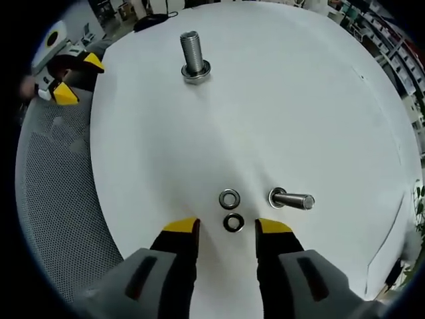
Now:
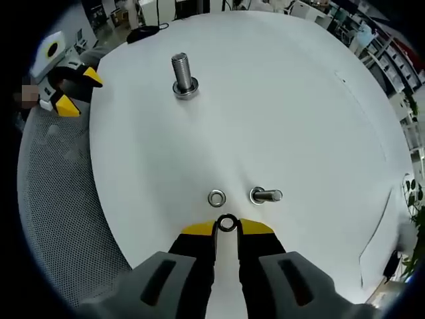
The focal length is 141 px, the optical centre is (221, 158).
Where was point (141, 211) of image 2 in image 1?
[141, 209]
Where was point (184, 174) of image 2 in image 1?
[193, 169]
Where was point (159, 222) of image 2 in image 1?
[162, 223]
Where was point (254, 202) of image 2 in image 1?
[273, 205]
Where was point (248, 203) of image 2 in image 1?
[266, 206]
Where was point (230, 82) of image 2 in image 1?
[247, 67]
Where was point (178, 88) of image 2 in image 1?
[187, 70]
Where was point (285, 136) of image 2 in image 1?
[308, 130]
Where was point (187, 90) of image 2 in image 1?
[198, 73]
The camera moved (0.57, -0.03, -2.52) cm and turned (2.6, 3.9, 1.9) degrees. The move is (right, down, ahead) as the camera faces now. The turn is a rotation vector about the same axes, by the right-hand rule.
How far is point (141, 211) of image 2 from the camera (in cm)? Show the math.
In image 1: (141, 209)
Lens distortion: too large to triangulate
Depth ≈ 14.6 cm
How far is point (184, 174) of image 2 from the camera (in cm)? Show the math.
In image 1: (193, 169)
Lens distortion: small
Without the rotation = (193, 169) rotated by (-2.6, -3.9, -1.9) degrees = (183, 177)
Disparity in y = 177 - 174 = 3 px, too small to triangulate
Depth ≈ 16.0 cm
